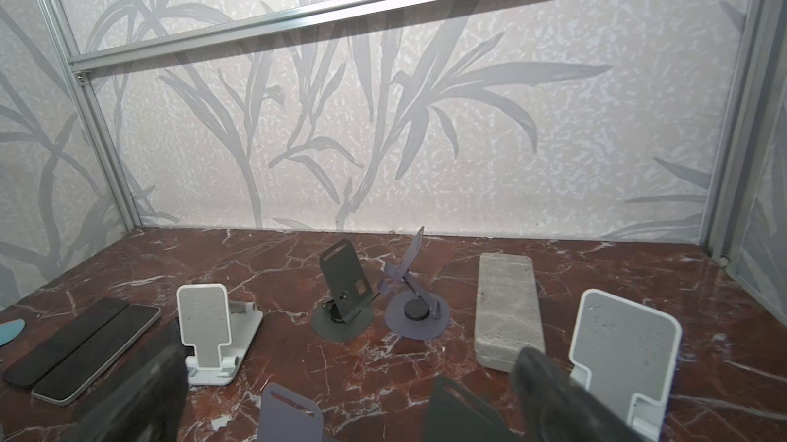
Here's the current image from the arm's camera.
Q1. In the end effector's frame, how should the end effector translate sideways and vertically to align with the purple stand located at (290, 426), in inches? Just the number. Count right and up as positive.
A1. (-1.7, -6.7)

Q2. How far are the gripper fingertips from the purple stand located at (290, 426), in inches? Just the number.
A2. 7.5

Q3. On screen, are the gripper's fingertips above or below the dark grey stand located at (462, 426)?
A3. above

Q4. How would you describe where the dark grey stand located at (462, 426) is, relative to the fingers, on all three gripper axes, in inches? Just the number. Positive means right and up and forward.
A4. (+3.3, -6.9, +3.0)

